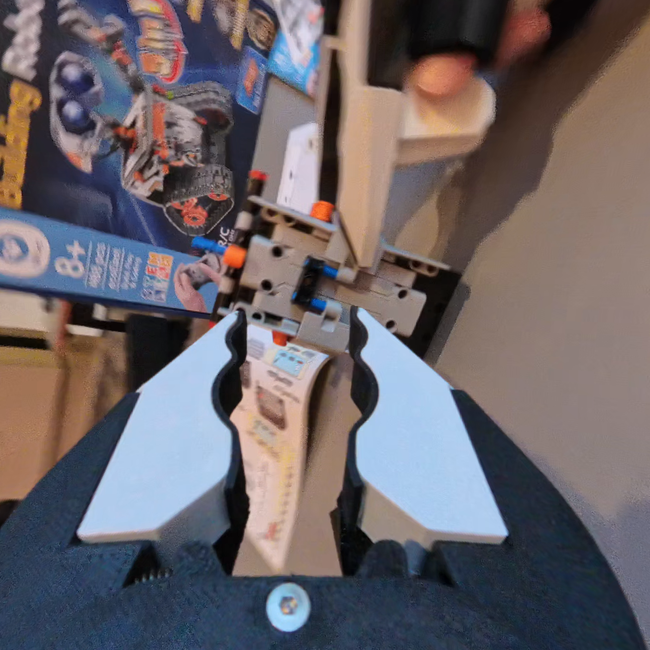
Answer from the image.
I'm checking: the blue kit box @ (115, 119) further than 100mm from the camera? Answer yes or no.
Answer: Yes.
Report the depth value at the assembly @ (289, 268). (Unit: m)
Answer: About 0.172m.
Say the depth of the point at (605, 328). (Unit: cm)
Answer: About 16.2cm.
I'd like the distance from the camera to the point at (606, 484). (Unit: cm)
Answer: About 15.3cm.
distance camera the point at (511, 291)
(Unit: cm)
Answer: About 19.2cm.
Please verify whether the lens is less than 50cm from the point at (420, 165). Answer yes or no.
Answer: Yes.
